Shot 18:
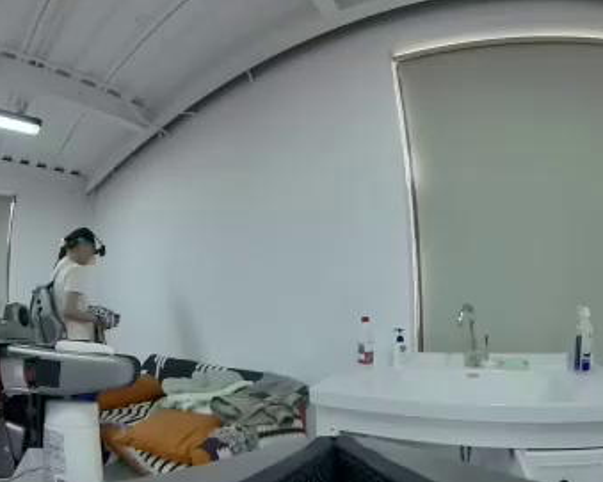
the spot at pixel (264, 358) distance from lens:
5 ft
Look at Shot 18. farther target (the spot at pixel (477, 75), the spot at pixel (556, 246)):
the spot at pixel (477, 75)
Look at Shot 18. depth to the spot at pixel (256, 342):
5 ft
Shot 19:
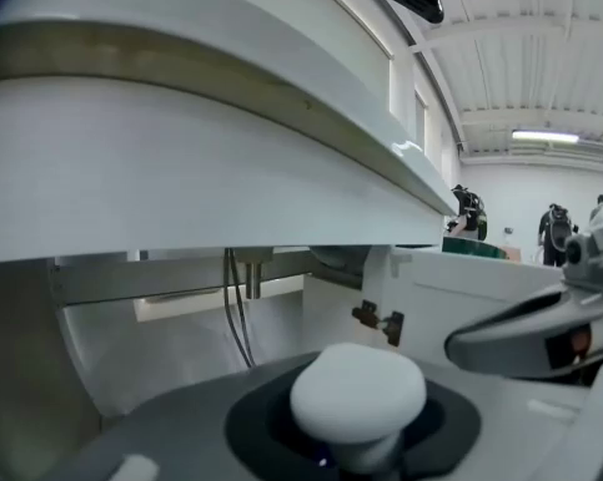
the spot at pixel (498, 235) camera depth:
9 ft
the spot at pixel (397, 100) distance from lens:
5 ft
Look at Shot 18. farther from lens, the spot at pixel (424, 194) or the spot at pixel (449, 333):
the spot at pixel (424, 194)
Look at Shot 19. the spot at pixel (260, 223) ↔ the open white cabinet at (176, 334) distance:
2 ft
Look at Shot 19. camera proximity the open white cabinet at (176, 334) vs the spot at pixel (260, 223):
the spot at pixel (260, 223)
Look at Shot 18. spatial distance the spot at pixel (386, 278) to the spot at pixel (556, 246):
3 ft
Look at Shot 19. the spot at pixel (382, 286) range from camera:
1 ft
